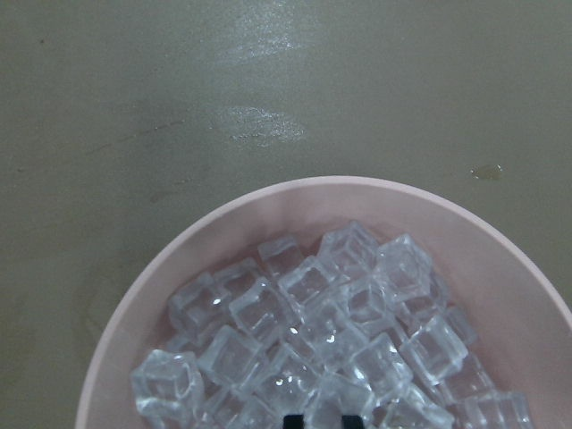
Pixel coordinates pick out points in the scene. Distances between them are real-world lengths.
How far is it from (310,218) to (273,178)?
8.3cm

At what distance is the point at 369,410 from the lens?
18.3 cm

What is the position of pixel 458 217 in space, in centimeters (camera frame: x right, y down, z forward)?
(7.2, 0.2, 17.5)

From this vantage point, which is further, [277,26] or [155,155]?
[277,26]

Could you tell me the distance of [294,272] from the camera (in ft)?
0.67

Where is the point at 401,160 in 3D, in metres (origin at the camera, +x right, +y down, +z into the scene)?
(0.079, -0.036, 0.284)

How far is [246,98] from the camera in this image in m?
0.29

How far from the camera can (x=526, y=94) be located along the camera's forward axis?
300 millimetres

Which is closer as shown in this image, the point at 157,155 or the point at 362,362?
the point at 362,362

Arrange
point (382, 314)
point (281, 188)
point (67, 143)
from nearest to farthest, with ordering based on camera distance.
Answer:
point (281, 188), point (382, 314), point (67, 143)

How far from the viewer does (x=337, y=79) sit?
29.5 cm

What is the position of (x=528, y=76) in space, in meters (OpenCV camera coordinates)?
(0.178, -0.101, 0.303)

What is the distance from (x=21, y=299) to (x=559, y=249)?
0.35 metres

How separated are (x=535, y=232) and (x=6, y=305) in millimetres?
340

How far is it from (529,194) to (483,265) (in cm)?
12.8

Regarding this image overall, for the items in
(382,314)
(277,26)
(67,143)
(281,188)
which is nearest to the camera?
(281,188)

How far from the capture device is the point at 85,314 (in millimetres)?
250

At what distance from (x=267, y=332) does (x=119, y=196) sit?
0.14m

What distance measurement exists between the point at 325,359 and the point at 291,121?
0.16 m

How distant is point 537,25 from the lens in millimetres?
314

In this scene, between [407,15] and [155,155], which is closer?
[155,155]

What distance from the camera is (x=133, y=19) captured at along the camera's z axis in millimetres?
299

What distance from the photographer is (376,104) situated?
11.51 inches
